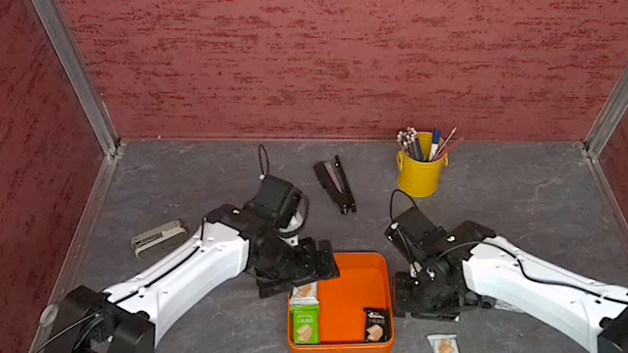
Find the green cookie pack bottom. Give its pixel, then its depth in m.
(306, 318), 0.912 m
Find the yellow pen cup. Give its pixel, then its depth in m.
(419, 178), 1.113 m
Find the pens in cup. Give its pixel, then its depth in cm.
(430, 144), 109.6 cm
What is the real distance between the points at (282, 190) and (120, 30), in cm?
58.6
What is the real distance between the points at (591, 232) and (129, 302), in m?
0.955
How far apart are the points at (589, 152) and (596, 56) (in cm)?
26.8
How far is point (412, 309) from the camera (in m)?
0.779
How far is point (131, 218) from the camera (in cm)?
109.4
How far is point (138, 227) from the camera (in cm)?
107.2
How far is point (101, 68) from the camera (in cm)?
111.5
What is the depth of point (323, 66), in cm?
110.5
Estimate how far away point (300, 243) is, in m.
0.810
